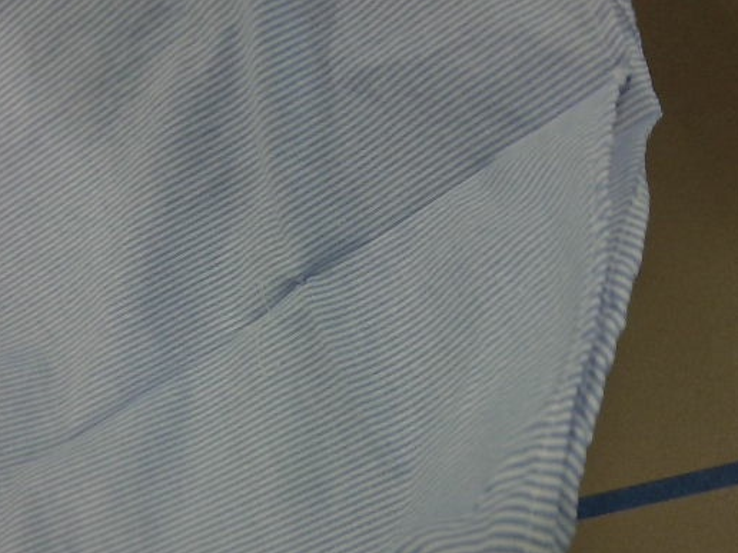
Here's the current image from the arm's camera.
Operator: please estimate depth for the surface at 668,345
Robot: The distance between the lens and the surface at 668,345 is 246mm.
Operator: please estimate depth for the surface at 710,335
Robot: The distance between the lens and the surface at 710,335 is 243mm.
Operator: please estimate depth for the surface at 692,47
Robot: The distance between the lens and the surface at 692,47 is 220mm.
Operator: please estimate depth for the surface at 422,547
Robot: The distance between the lens and the surface at 422,547 is 159mm.
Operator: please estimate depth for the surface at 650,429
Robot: The distance between the lens and the surface at 650,429 is 255mm.
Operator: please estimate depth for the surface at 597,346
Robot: The distance between the lens and the surface at 597,346 is 175mm.
